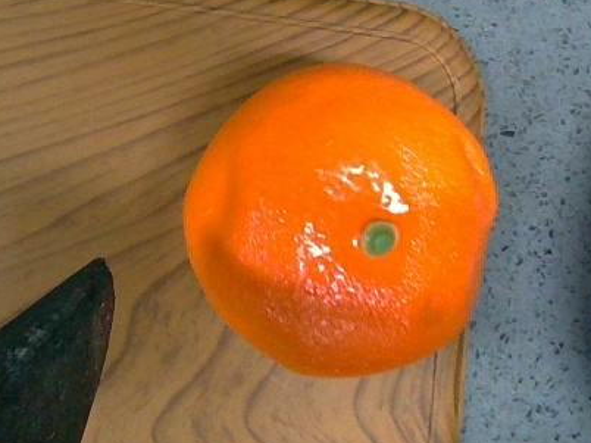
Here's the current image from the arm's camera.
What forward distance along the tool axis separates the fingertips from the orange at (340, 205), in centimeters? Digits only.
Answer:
2
